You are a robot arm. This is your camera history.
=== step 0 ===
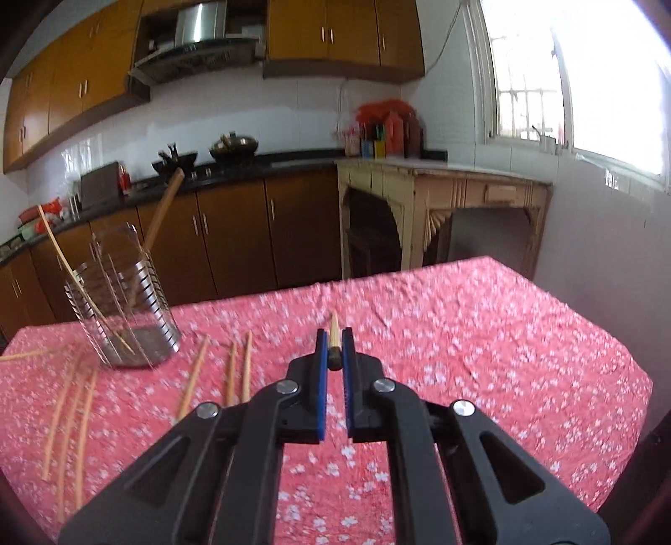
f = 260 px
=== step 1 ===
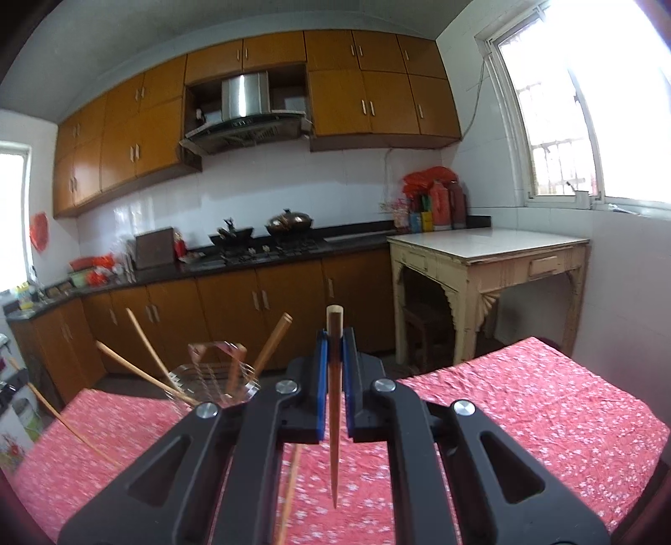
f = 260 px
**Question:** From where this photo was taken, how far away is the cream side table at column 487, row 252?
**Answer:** 689 mm

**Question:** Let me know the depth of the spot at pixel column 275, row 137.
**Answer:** 1634 mm

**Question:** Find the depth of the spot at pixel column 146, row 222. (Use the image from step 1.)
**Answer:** 1708 mm

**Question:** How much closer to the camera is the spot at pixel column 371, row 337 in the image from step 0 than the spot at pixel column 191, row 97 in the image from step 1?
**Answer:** 1044 mm

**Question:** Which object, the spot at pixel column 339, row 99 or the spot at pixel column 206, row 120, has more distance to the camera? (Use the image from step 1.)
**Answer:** the spot at pixel column 206, row 120

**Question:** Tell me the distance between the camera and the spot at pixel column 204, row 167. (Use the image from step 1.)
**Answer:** 1702 mm

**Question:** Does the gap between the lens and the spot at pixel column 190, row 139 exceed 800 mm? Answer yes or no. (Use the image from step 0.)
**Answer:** yes

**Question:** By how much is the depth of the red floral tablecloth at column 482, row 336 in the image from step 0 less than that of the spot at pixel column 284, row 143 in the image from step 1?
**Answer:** 1454 mm

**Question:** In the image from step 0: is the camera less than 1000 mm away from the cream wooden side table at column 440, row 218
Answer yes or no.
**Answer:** yes

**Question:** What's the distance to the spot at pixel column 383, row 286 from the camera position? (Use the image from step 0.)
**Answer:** 427 mm

